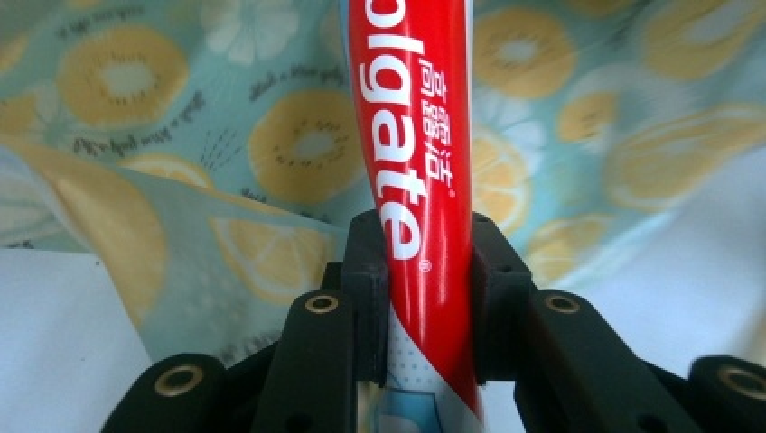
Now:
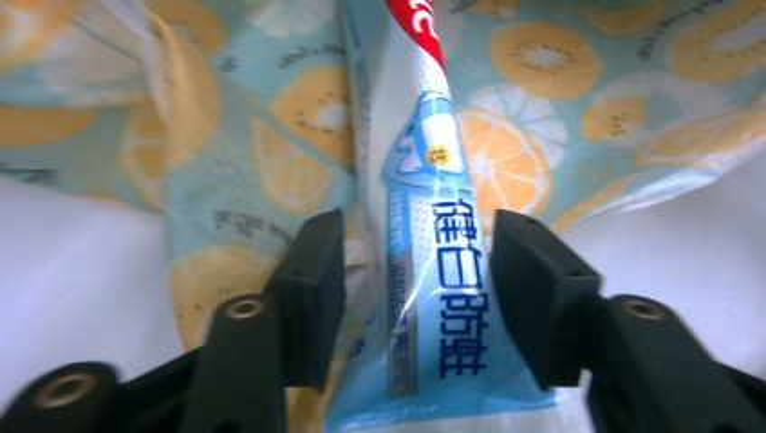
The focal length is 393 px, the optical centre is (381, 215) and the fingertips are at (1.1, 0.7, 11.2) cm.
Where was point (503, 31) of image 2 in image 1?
[476, 24]
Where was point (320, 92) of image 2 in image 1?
[295, 121]
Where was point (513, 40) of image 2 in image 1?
[487, 34]
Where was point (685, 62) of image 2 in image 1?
[657, 53]
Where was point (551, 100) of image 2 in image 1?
[528, 99]
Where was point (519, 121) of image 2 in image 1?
[496, 128]
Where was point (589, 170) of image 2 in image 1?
[565, 177]
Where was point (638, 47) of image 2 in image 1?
[616, 31]
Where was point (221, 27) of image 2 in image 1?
[180, 56]
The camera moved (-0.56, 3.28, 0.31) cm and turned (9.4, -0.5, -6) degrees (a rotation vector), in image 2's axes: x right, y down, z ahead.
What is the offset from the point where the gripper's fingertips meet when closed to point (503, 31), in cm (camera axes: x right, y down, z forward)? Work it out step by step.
Same point in image 1: (476, 24)
Lens distortion: small
Corrected for the turn = (476, 24) rotated by (-9.4, 0.5, 6) degrees = (489, 108)
Disparity in y = 108 - 31 = 77 px
Pixels from centre = 108 - 215 = -107 px
Depth = (focal length * move down - pixels from centre * move ahead) / disparity = (393 * 3.28 - (-107) * 0.31) / 77 = (1289.04 - (-33.17)) / 77 = 1322.21 / 77 = 17.2 cm
Right of the camera = (x - centre x) * depth / focal length = (503 - 381) * 17.2 / 393 = 5.3 cm
Down from the camera = (y - centre y) * depth / focal length = (31 - 215) * 17.2 / 393 = -8.1 cm
Offset = (right, down, depth) - fingertips = (5.3, -8.1, 17.2) - (1.1, 0.7, 11.2) = (4.2, -8.8, 6.0) cm
If I closed now, would that point be between the fingertips? no
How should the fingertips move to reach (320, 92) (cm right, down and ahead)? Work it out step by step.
Same point in image 1: (295, 121)
Lens distortion: small
Corrected for the turn = (295, 121) rotated by (-9.4, 0.5, 6) degrees = (308, 179)
Disparity in y = 179 - 92 = 87 px
Pixels from centre = 179 - 215 = -36 px
Depth = (focal length * move down - pixels from centre * move ahead) / disparity = (393 * 3.28 - (-36) * 0.31) / 87 = (1289.04 - (-11.16)) / 87 = 1300.2 / 87 = 14.9 cm
Right of the camera = (x - centre x) * depth / focal length = (320 - 381) * 14.9 / 393 = -2.3 cm
Down from the camera = (y - centre y) * depth / focal length = (92 - 215) * 14.9 / 393 = -4.7 cm
Offset = (right, down, depth) - fingertips = (-2.3, -4.7, 14.9) - (1.1, 0.7, 11.2) = (-3.4, -5.4, 3.7) cm
If I closed now, would that point be between the fingertips? no
